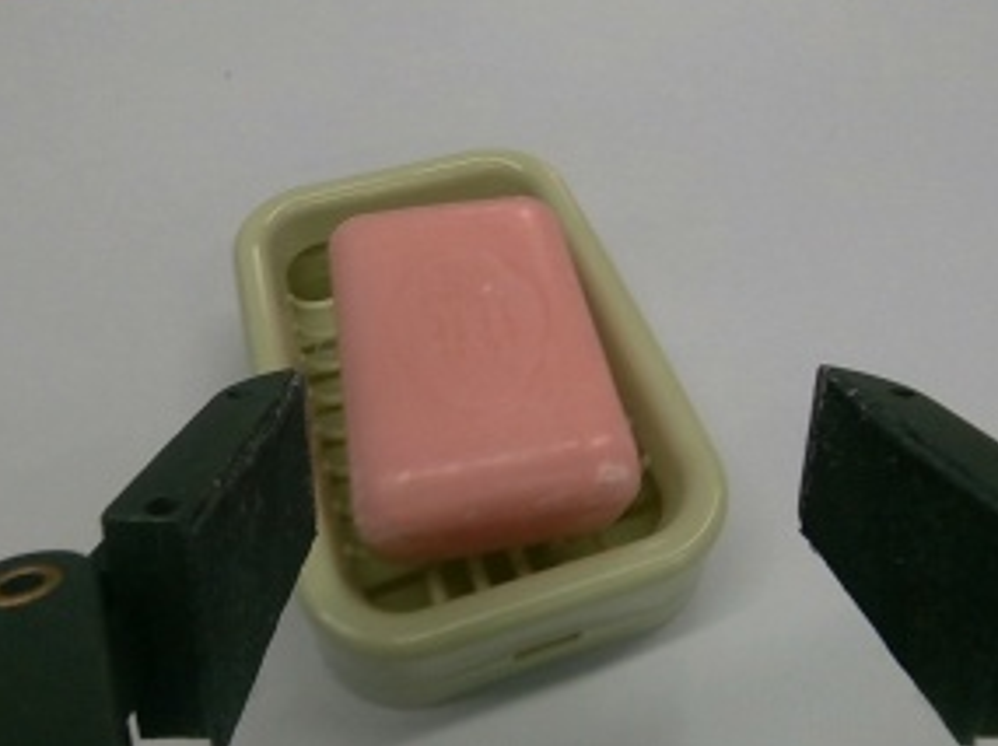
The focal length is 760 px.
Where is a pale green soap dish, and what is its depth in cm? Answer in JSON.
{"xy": [432, 628], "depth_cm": 13.3}
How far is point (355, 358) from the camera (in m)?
0.15
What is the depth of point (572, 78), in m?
0.27
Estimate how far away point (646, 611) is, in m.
0.15
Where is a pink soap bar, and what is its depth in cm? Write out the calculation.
Pixel: (491, 453)
Edges: (345, 393), (602, 361)
Apparent span = sqrt((602 - 345)**2 + (393 - 361)**2) = 259 px
Actual span ~ 5.1 cm
Distance from the camera = focal length * actual span / apparent span = 760 * 5.1 / 259 = 15.0 cm
